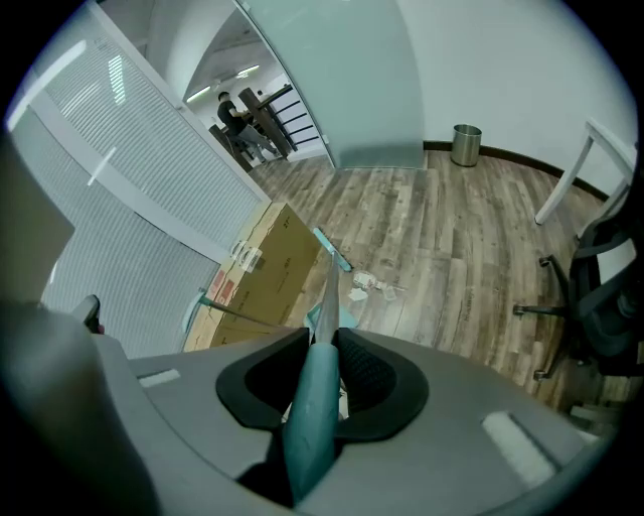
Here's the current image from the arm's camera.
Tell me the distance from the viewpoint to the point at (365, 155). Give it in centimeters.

125.3 centimeters

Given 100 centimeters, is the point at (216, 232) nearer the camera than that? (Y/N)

Y

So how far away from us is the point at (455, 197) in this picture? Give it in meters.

0.831 meters

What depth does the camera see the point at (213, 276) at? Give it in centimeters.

75.5 centimeters

